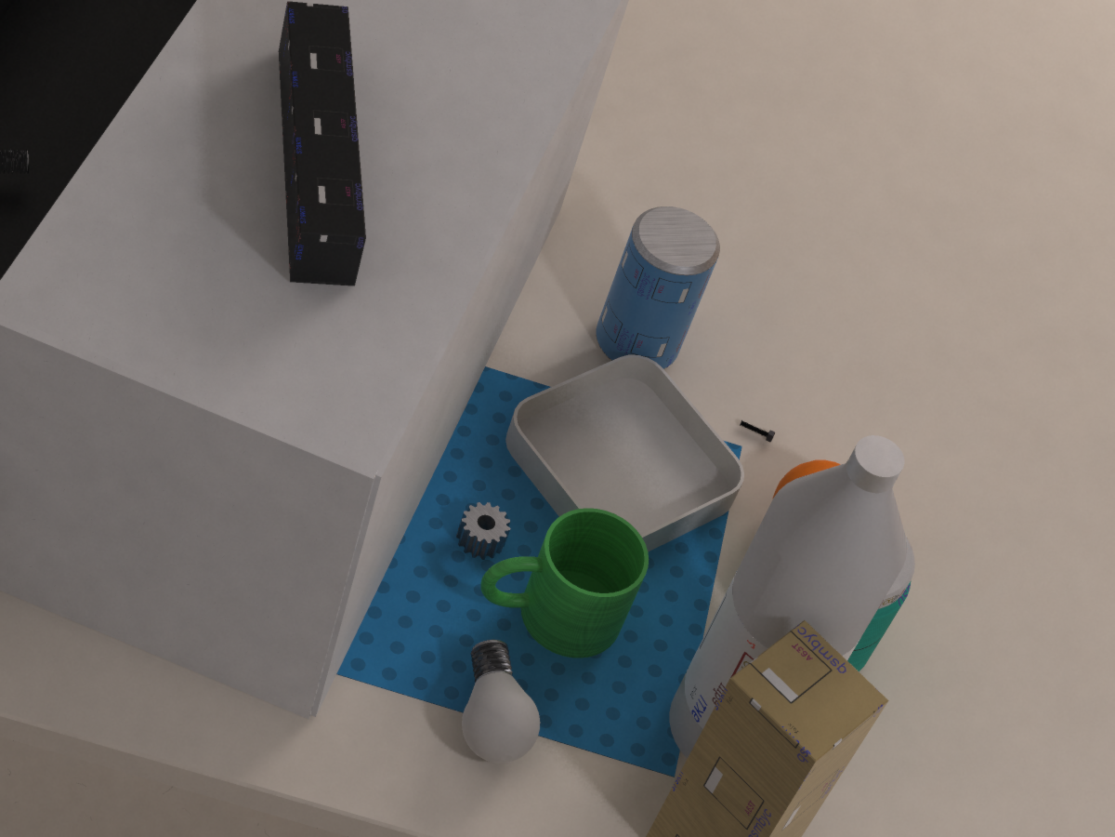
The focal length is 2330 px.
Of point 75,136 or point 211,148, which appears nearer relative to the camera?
point 211,148

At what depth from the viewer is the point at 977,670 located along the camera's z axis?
5.449 feet

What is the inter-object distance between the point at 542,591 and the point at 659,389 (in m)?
0.24

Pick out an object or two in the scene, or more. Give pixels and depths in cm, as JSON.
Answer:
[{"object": "gear", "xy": [483, 530], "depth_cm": 161.4}, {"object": "mug", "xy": [588, 564], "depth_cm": 162.1}]

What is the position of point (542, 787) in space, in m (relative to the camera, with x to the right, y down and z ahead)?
(-0.010, 0.241, 1.524)

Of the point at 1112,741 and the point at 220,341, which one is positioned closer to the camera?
the point at 220,341

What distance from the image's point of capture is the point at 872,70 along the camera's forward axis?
6.677ft

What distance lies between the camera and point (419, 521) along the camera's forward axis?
5.354 feet

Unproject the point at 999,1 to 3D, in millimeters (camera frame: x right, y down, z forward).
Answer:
(405, -382, 2133)

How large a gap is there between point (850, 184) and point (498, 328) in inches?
15.34

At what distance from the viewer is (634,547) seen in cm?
157.7

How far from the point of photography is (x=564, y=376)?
1744 mm

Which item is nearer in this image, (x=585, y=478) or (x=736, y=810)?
(x=736, y=810)

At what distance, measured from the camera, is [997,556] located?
1729mm

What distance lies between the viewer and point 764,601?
4.650ft

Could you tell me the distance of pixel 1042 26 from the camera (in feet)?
6.97

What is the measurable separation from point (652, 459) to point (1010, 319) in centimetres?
36.3

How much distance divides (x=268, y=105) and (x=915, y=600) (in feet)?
1.94
